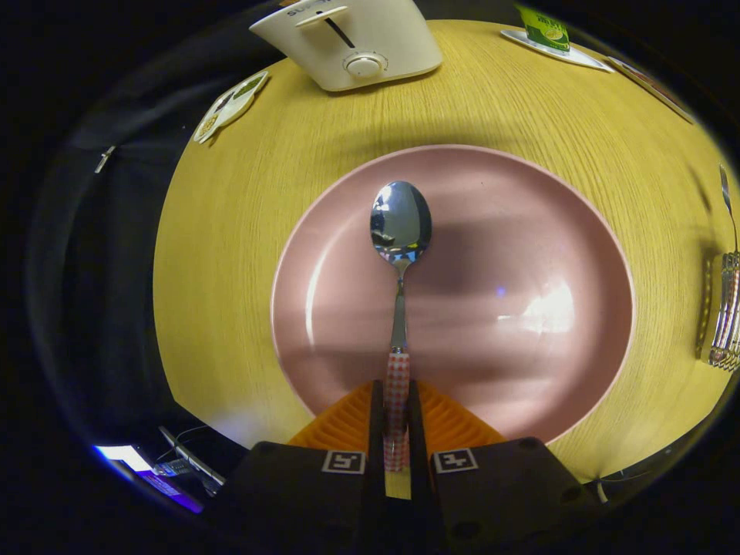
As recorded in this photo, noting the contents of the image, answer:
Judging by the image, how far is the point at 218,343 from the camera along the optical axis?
22.5 cm

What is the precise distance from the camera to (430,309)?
137mm

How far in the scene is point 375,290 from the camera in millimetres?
150

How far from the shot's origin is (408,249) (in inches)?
5.49

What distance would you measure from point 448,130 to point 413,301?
14.4cm

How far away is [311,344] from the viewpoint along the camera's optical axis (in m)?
0.157

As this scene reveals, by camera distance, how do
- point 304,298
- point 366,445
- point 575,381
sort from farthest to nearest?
point 304,298 → point 575,381 → point 366,445

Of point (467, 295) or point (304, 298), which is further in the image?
point (304, 298)

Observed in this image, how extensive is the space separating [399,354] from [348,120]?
8.66 inches

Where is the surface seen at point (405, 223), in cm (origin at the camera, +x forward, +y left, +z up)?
(14.1, -2.0, 3.6)

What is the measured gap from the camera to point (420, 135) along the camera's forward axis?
0.158m

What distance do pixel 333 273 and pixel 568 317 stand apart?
14.3cm

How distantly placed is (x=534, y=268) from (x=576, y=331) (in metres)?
0.048

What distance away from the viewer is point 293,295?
0.510 ft

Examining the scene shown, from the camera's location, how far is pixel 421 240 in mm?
138

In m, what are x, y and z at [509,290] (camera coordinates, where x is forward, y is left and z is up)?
(0.120, -0.074, -0.007)

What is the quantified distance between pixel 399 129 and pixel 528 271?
0.152m

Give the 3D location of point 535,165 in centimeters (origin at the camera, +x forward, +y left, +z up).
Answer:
(10.1, -8.5, 7.1)

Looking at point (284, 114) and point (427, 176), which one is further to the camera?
point (284, 114)

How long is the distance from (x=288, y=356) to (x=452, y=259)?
0.122 m

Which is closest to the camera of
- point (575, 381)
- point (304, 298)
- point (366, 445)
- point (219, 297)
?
point (366, 445)

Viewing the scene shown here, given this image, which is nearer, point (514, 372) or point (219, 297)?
point (514, 372)

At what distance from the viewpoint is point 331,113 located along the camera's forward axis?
196 mm
